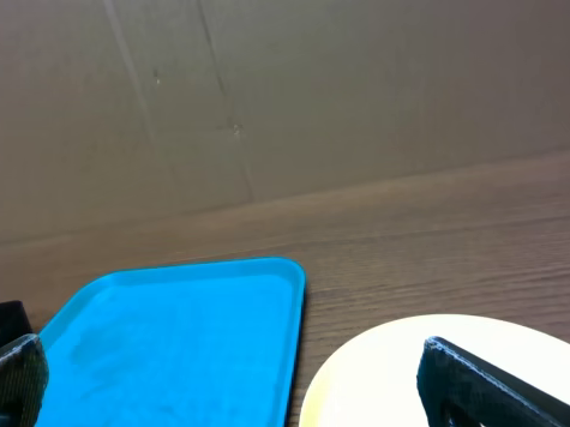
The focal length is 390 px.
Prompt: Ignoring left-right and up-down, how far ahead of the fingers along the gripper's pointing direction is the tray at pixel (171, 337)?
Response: 239 millimeters.

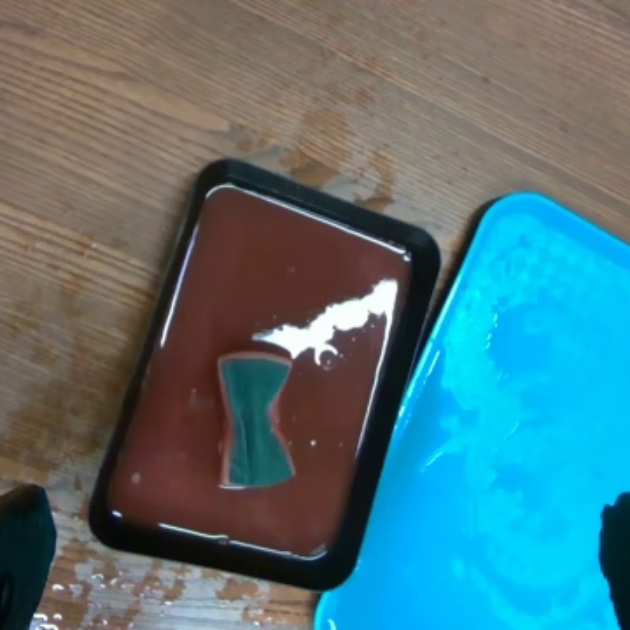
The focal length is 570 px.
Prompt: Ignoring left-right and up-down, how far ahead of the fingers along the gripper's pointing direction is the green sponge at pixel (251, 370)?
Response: 290 millimeters.

